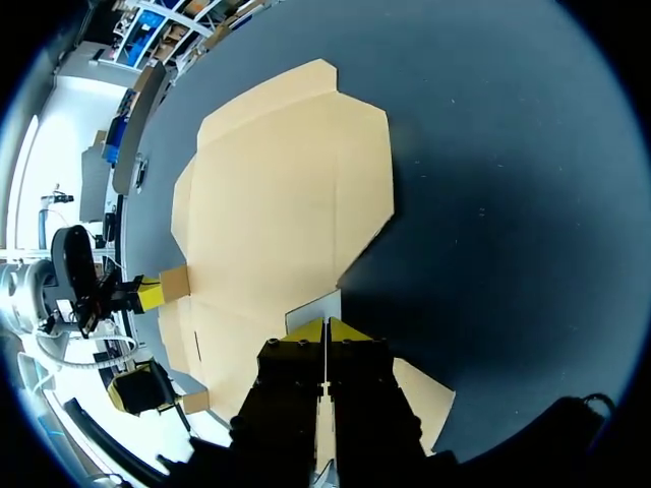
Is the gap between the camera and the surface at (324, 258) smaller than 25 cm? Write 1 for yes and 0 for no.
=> 1
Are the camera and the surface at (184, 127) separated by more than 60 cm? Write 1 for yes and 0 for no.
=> 0
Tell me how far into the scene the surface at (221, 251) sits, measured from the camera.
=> 18.2 cm.
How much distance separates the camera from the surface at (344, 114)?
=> 12.5 cm.
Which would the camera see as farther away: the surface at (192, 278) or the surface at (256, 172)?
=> The surface at (192, 278).
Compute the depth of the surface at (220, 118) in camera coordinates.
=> 19.5 cm.
